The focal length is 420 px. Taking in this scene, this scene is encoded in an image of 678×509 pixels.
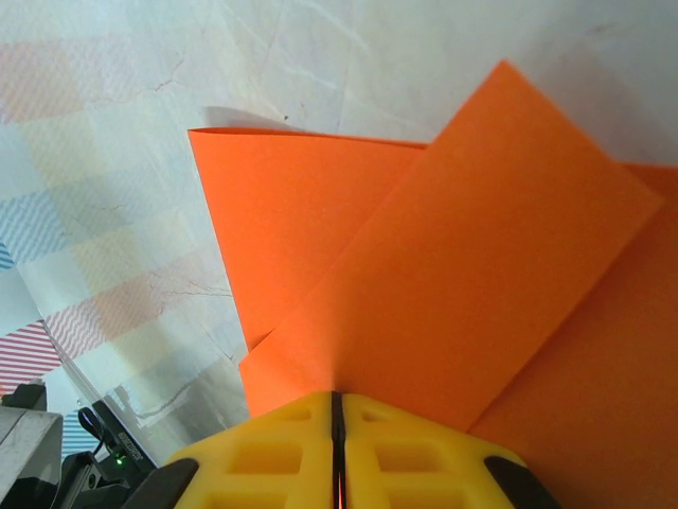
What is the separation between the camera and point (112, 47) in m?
0.100

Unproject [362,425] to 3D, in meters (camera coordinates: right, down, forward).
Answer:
(0.005, 0.030, 0.073)

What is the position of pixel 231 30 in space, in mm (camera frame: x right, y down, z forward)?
(-17, -38, 69)

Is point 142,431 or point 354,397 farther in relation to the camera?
point 142,431

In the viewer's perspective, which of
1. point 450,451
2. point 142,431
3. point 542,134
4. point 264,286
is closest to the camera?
point 542,134

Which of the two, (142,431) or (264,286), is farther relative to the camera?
(142,431)

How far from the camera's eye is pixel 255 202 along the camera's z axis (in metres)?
0.081

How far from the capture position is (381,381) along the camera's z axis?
0.251ft

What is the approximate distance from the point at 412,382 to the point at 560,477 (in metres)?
0.025

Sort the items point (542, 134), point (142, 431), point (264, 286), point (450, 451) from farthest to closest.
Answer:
point (142, 431) → point (264, 286) → point (450, 451) → point (542, 134)

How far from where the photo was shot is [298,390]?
9.8 centimetres

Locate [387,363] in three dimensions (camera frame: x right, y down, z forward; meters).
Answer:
(0.009, 0.019, 0.074)

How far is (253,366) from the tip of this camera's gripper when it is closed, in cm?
2.9

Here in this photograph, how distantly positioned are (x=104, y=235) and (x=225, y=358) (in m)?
0.084

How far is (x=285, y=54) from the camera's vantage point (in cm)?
6.3

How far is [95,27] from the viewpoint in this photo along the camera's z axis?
0.336ft

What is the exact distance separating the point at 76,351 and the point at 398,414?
460mm

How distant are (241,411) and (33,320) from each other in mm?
598

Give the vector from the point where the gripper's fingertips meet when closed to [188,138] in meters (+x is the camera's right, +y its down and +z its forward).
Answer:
(-0.034, -0.062, 0.001)

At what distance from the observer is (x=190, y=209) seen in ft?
0.354

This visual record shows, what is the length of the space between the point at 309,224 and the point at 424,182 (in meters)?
0.025

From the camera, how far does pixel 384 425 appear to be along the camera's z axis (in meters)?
0.073

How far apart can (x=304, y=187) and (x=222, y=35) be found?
30 millimetres

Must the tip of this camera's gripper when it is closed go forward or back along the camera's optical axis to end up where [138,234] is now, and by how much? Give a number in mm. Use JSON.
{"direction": "forward", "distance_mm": 51}

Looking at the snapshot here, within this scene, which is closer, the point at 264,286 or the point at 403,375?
the point at 403,375

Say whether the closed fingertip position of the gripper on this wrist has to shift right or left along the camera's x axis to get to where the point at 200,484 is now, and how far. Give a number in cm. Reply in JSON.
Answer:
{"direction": "left", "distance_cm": 2.0}

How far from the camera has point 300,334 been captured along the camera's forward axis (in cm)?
8.9
